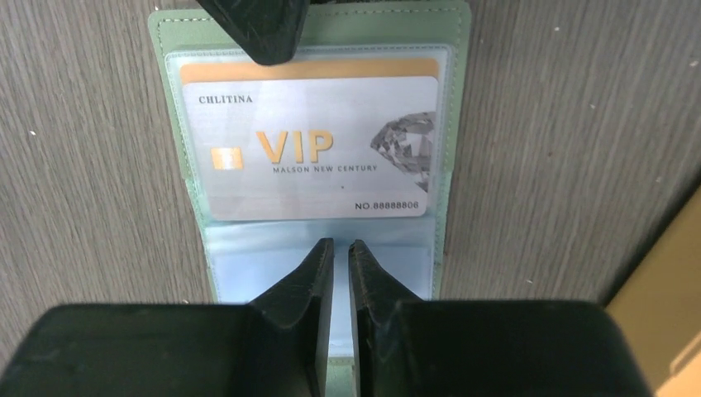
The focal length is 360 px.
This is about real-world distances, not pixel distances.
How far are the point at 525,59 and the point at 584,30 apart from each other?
0.83 inches

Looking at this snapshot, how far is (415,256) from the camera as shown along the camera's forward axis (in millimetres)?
155

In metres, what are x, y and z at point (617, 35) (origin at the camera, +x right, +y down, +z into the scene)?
(0.095, -0.058, 0.123)

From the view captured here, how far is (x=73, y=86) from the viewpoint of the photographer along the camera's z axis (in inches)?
5.12

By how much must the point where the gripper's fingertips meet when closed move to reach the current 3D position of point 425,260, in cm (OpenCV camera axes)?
(3.8, 0.7, 0.7)

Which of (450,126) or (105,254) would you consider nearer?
(450,126)

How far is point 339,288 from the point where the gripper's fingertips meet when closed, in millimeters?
23

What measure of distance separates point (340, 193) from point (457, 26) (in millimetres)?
71

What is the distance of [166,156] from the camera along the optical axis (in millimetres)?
141

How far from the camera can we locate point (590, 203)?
0.489 ft

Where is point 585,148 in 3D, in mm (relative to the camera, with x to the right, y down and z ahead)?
(94, -21, 139)

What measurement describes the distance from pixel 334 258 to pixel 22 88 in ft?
0.436

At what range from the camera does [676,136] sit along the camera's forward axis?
138 millimetres

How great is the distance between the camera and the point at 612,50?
125mm

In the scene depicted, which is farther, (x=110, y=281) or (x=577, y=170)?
(x=110, y=281)

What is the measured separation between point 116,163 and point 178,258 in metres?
0.048

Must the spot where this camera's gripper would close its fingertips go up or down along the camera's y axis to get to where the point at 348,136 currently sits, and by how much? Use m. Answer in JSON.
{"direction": "up", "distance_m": 0.042}

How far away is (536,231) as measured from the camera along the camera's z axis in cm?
15.4

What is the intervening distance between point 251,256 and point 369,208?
5.5cm

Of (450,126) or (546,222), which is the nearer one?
(450,126)

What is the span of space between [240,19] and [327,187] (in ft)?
0.217

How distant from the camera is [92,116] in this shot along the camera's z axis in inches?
5.30

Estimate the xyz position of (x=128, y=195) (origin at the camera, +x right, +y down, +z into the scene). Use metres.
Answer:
(-0.091, -0.003, 0.148)

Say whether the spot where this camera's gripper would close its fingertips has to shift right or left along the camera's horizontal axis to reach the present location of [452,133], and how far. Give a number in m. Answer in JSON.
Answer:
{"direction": "right", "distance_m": 0.043}

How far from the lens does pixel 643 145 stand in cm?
13.9
